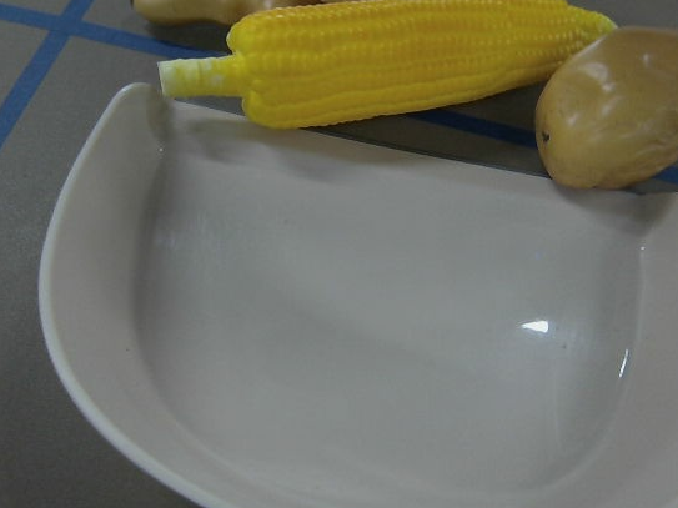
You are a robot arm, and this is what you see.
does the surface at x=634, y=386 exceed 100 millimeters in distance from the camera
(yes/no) Yes.
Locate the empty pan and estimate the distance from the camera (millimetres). x=392, y=373, 214 millimeters
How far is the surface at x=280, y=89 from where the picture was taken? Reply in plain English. Depth: 229 millimeters.
